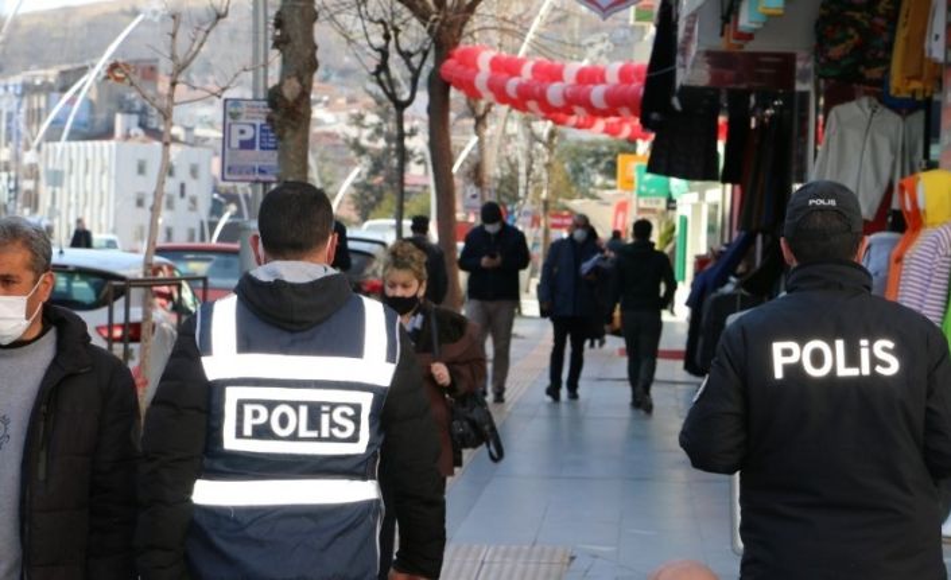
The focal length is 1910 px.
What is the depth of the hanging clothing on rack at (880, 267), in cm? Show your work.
Edge pixels: (890, 231), (873, 293)
Physical size ≈ 33.0 cm
Apparent size = √((890 − 873)² + (293 − 231)²) = 64 px
Depth = focal length × physical size / apparent size = 1910 × 33.0 / 64 = 984.8 cm
